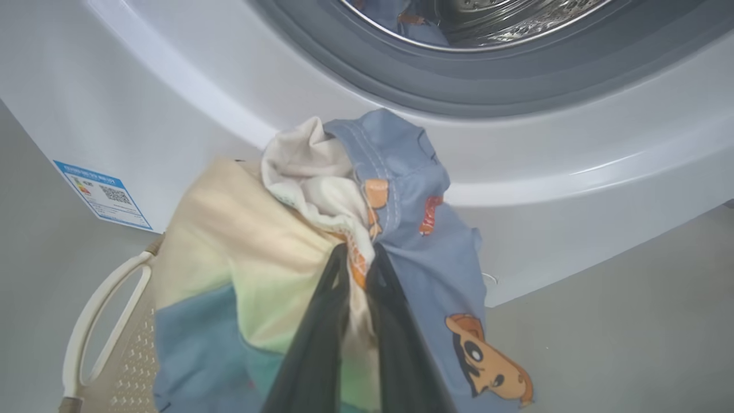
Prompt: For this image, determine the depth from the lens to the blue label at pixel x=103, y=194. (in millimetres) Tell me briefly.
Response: 278 millimetres.

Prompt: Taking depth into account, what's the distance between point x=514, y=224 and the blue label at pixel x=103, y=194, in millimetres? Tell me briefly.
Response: ~413 millimetres

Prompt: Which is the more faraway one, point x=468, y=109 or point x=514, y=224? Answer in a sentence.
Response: I think point x=514, y=224.

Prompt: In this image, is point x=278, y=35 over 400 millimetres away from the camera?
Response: No.

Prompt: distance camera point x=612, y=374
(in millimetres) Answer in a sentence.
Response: I'd say 464 millimetres.

